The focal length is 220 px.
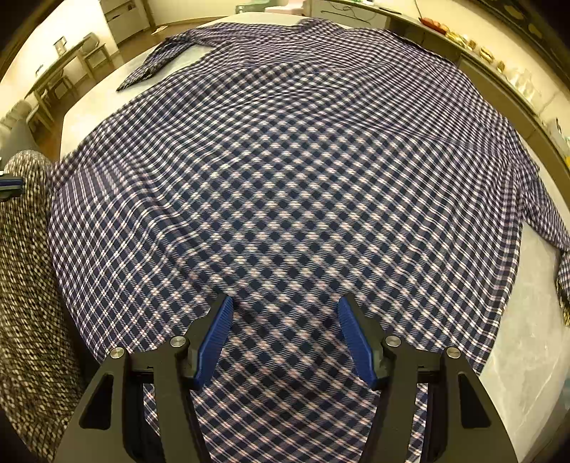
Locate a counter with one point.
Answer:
[504,84]

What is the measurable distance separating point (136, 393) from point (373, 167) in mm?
177

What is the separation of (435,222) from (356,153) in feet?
0.238

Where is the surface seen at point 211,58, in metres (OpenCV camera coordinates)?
(-0.088, -0.222, 0.190)

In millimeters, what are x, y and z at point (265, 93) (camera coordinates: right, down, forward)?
(-16, -132, 166)

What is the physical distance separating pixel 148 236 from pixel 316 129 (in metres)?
0.137

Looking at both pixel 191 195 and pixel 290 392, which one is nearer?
pixel 290 392

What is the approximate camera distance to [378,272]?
11.5 centimetres

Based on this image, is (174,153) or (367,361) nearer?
(367,361)

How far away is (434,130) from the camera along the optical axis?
151mm

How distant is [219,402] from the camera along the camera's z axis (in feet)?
0.310

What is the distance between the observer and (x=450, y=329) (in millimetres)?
99

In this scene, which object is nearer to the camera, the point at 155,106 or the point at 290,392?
the point at 290,392

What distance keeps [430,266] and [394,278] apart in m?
0.028

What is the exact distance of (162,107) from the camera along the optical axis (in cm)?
16.3

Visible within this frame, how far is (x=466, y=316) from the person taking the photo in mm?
100

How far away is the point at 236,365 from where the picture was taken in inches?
4.02

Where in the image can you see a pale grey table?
[527, 356]

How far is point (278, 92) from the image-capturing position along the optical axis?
0.545ft
